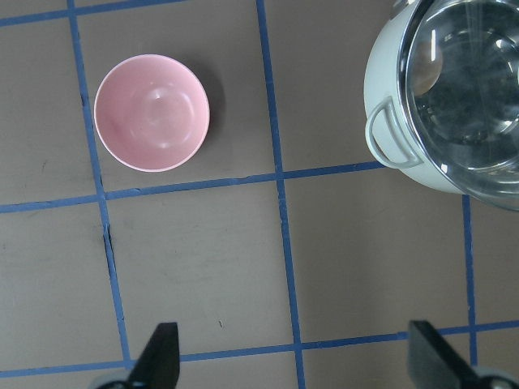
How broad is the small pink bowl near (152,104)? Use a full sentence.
The true width of the small pink bowl near (152,104) is 0.133 m.
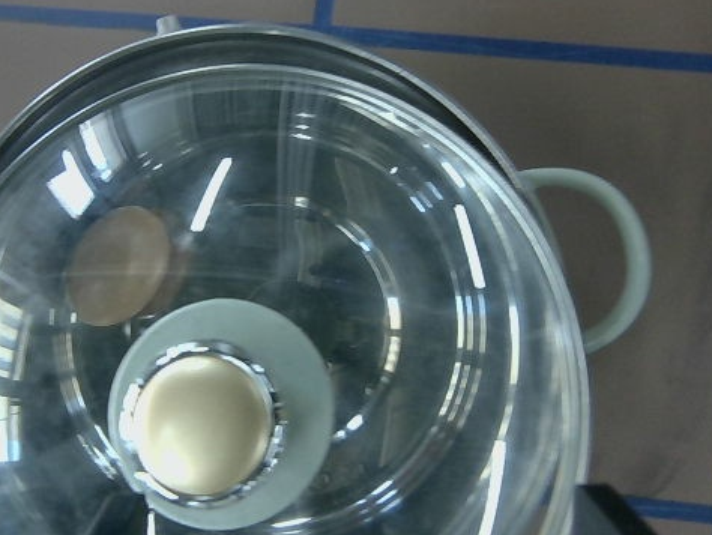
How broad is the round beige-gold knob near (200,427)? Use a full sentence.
The true width of the round beige-gold knob near (200,427) is 0.040 m.
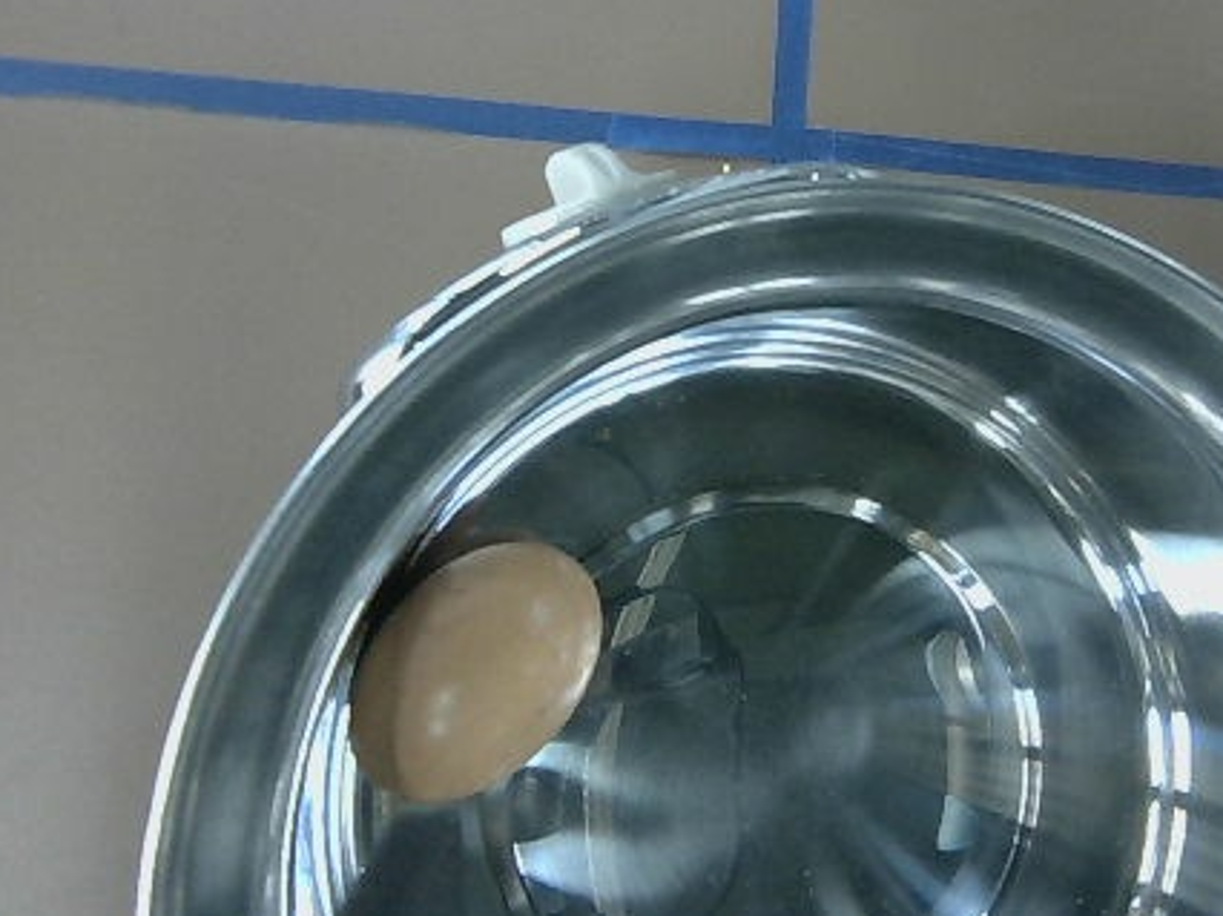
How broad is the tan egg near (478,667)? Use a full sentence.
The true width of the tan egg near (478,667) is 0.042 m.
